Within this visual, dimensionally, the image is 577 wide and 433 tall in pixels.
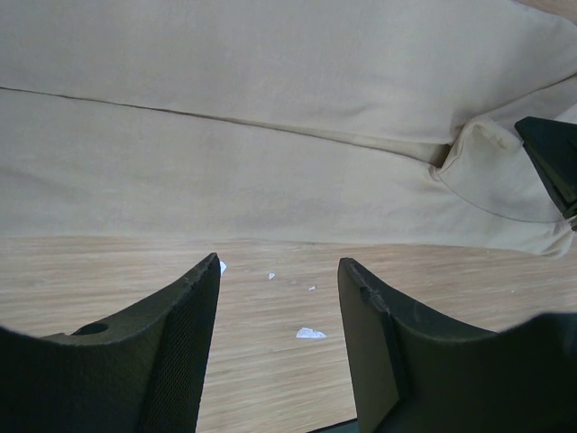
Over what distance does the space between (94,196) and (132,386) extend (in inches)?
7.88

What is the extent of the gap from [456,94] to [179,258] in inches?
10.80

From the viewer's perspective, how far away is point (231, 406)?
34.5cm

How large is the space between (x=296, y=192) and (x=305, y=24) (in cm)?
12.1

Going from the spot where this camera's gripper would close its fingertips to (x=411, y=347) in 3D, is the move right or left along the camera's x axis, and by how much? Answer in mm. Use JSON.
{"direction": "right", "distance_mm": 26}

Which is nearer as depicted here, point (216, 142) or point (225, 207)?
point (216, 142)

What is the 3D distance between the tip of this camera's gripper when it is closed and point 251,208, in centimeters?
13.3

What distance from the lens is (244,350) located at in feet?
1.072

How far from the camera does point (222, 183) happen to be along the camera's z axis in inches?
10.25

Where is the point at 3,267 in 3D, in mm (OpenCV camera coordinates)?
(-183, 31, 224)

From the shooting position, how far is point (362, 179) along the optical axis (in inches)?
12.13

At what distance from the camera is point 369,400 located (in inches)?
3.84

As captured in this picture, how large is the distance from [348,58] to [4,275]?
27.8 cm

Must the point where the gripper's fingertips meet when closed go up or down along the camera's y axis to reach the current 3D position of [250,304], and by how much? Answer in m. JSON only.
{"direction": "down", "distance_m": 0.057}

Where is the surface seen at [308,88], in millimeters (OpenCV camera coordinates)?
(14, -95, 259)

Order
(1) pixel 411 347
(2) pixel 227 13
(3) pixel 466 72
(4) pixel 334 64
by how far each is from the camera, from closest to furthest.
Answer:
(1) pixel 411 347, (2) pixel 227 13, (4) pixel 334 64, (3) pixel 466 72

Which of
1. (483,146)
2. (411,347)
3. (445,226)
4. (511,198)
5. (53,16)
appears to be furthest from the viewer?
(511,198)

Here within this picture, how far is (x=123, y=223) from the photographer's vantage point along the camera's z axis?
0.798 ft

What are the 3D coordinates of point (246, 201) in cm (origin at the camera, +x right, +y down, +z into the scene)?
(-3.3, -1.3, 27.3)

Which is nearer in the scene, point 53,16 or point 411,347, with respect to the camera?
point 411,347

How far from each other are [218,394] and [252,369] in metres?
0.039

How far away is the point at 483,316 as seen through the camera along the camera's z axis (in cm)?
46.5

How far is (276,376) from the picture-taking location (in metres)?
0.355

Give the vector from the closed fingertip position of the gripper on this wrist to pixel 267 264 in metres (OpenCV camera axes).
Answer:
(-0.015, 0.021, 0.153)

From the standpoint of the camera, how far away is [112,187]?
0.761 ft

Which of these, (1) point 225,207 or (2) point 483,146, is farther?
(2) point 483,146
